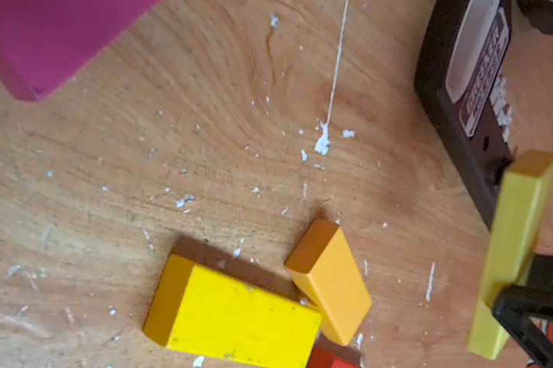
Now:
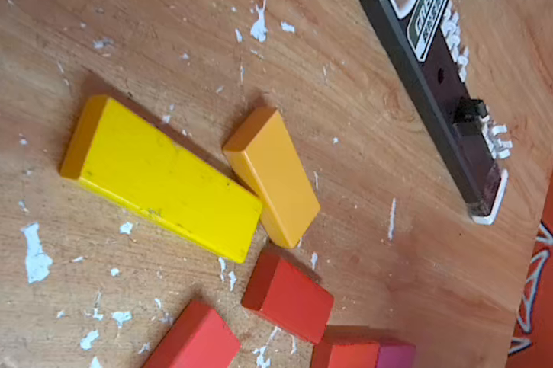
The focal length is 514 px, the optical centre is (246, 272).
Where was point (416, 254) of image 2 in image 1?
[450, 307]
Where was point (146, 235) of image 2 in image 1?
[215, 364]
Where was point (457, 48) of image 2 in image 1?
[502, 110]
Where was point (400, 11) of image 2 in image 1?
[454, 96]
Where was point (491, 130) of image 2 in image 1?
hidden
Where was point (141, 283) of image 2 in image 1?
out of view
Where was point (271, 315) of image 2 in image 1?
out of view
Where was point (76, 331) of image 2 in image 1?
out of view
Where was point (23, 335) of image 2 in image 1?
out of view
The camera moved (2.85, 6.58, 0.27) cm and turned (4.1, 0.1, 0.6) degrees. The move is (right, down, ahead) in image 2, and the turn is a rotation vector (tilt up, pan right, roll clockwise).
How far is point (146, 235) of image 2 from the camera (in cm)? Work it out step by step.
Match in image 1: (215, 364)
Lens distortion: small, but non-square pixels can throw off triangulation
Depth by eye ≈ 21.3 cm
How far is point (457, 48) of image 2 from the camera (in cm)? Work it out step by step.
Match in image 1: (502, 110)
Lens distortion: small, but non-square pixels can throw off triangulation
Depth by eye ≈ 35.8 cm
